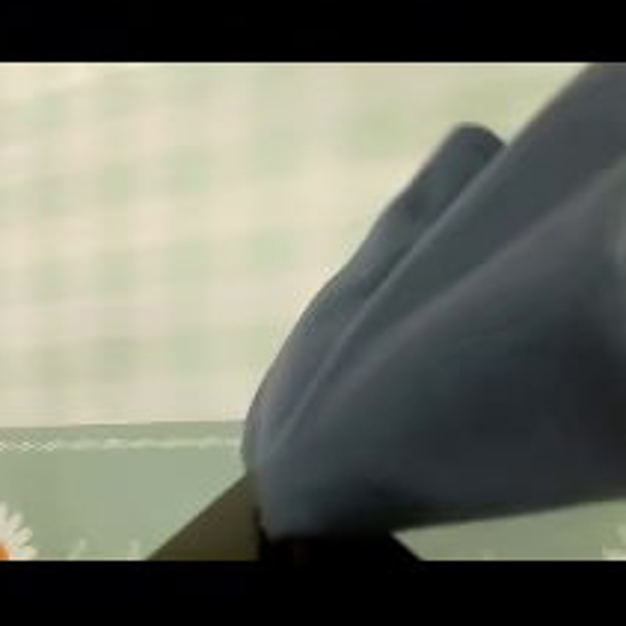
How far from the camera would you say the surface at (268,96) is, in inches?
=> It's about 22.0 in away.
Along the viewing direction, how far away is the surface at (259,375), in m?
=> Its depth is about 0.562 m.
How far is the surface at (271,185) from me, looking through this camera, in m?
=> 0.558 m or so.
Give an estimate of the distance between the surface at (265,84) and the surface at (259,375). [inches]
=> My estimate is 9.3 in.
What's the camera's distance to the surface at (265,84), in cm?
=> Approximately 56.0 cm.
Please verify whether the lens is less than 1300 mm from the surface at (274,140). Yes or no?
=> Yes.
